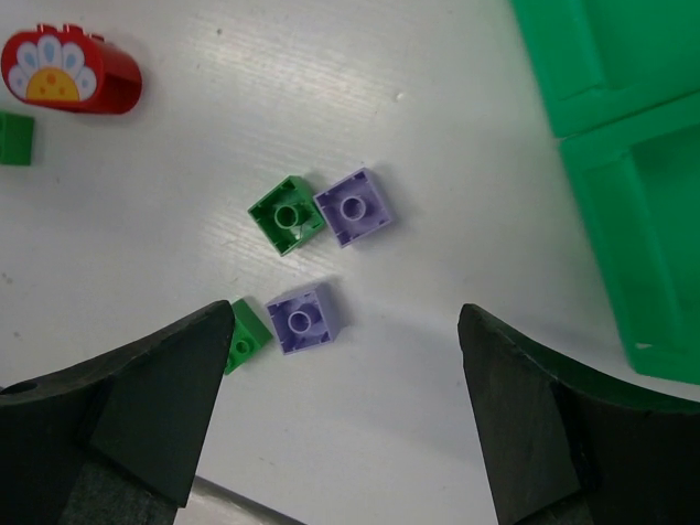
Q: Tell me how far into the scene point x=297, y=278 sits, measured from the camera. Give it in centimetres. Answer in JSON.
A: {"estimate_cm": 26.3}
Q: Of point x=35, y=402 and point x=295, y=372, which sits deeper in the scene? Answer in JSON.
A: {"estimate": "point x=295, y=372"}
Q: In this picture, how far from the camera is point x=78, y=405, in centimetres? Answer in JSON.
A: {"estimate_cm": 7.3}
Q: Could you estimate how far point x=355, y=379 is from the camera, in centimetres? Answer in JSON.
A: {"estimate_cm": 26.9}
Q: Guess how far point x=459, y=28 is from the lens. Give it in centimetres. Answer in JSON.
A: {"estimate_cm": 22.0}
